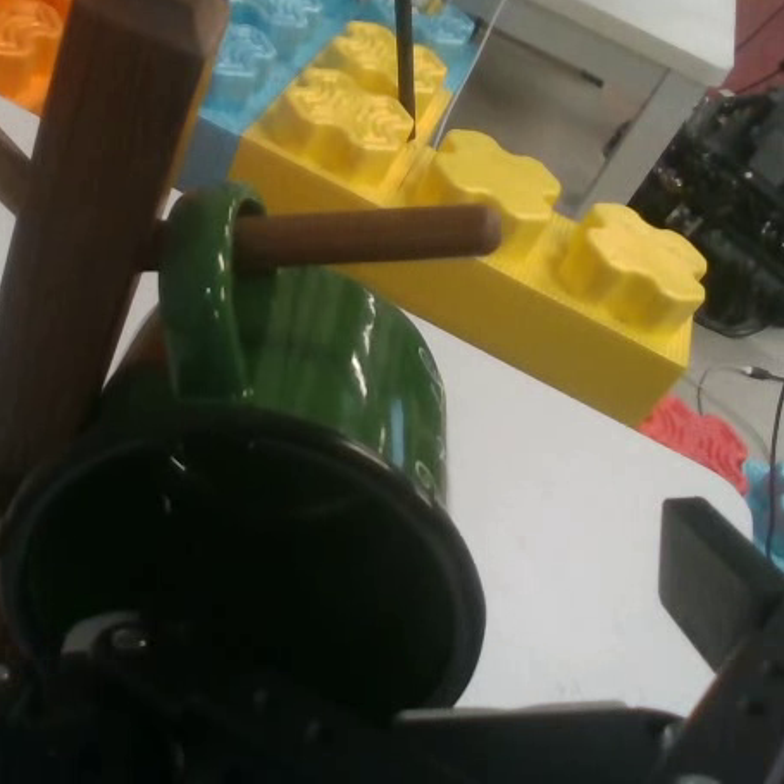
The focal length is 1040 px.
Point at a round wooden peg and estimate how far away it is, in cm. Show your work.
Pixel: (379, 231)
Edges: (239, 243), (502, 229)
Size in pixels = √((502 − 239)² + (243 − 229)²) = 263 px
Real size ≈ 4.0 cm
Depth = focal length × real size / size in pixels = 1040 × 4.0 / 263 = 15.8 cm
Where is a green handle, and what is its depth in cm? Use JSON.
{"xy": [204, 295], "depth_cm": 15.5}
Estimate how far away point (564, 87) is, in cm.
251.5
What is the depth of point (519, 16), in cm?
122.3
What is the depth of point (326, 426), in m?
0.16
